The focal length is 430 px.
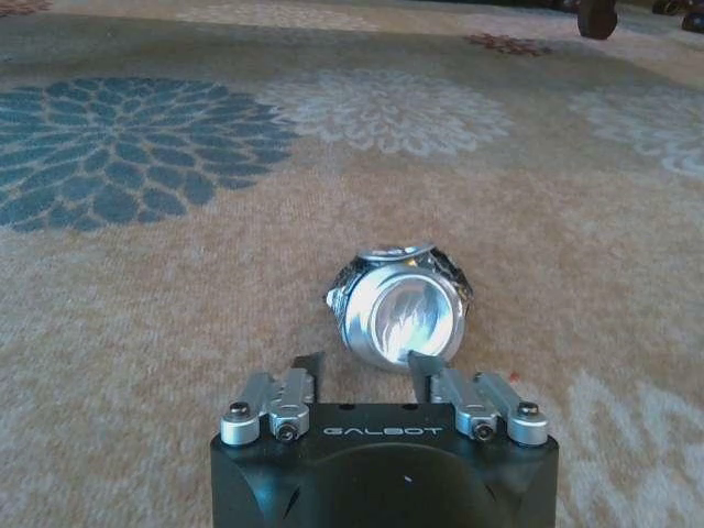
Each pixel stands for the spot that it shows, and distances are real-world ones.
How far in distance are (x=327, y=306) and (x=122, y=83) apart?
19.66 inches

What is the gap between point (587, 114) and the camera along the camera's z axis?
0.634m

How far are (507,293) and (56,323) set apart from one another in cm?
29.5

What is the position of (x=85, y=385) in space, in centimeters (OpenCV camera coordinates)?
(-13.7, 6.2, 22.3)

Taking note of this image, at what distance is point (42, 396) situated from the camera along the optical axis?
21.6cm

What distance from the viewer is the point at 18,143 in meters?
0.423

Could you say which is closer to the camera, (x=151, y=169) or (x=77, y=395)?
(x=77, y=395)

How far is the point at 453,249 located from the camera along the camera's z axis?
34.4 cm

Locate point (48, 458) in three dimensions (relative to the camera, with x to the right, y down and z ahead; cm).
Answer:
(-13.5, 8.7, 19.3)

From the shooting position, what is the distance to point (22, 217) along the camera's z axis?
0.332 metres

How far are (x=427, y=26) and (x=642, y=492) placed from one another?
1118 millimetres

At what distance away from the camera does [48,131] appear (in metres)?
0.448

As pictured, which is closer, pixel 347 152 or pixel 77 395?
pixel 77 395

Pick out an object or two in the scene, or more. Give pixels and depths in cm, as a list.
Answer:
- small crushed silvery wad (398,307): 23.7 cm

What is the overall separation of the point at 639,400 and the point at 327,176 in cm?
30.7

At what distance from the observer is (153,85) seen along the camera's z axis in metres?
0.582

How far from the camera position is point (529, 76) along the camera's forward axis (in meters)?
0.775

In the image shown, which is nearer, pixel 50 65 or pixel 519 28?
pixel 50 65
